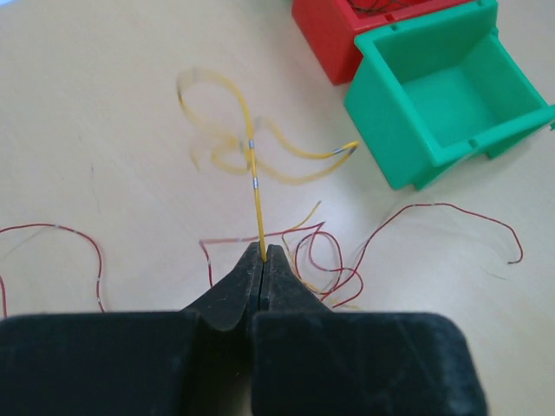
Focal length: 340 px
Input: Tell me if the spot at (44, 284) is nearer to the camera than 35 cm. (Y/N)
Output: Y
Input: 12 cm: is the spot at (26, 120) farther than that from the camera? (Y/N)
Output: Y
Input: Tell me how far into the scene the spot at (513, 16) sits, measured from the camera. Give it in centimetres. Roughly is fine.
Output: 40 cm
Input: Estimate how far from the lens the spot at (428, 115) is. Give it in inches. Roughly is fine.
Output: 13 in
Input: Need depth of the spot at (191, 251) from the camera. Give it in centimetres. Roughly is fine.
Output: 27 cm
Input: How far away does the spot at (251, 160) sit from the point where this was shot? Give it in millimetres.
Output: 299 mm
